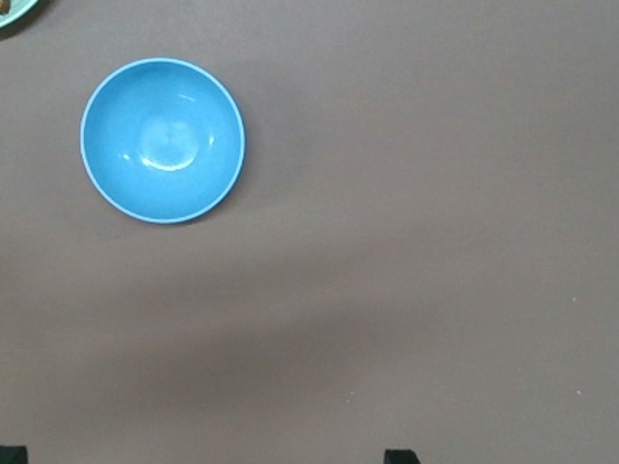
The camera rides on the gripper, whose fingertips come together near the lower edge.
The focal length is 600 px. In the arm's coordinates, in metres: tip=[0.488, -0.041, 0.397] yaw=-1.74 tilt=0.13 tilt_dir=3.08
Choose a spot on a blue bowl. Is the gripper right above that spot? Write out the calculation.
Blue bowl: pixel (163, 141)
Spot straight below the gripper: (229, 210)
Gap right in the picture ~ -0.056 m
Gap up in the picture ~ 0.065 m
Picture right, in the arm's axes = (cos(yaw), sin(yaw)) = (cos(-1.74), sin(-1.74)) = (-0.168, -0.986)
Picture up, in the arm's axes = (-sin(yaw), cos(yaw)) = (0.986, -0.168)
Move = gap right * picture right + gap up * picture up = -0.056 * (-0.168, -0.986) + 0.065 * (0.986, -0.168) = (0.073, 0.044) m
Goal = tip + move = (0.488, -0.041) + (0.073, 0.044) = (0.561, 0.003) m
Length of the move = sqrt(0.073**2 + 0.044**2) = 0.085 m
Lined up (within 0.02 m)? 0.085 >= 0.02, so no
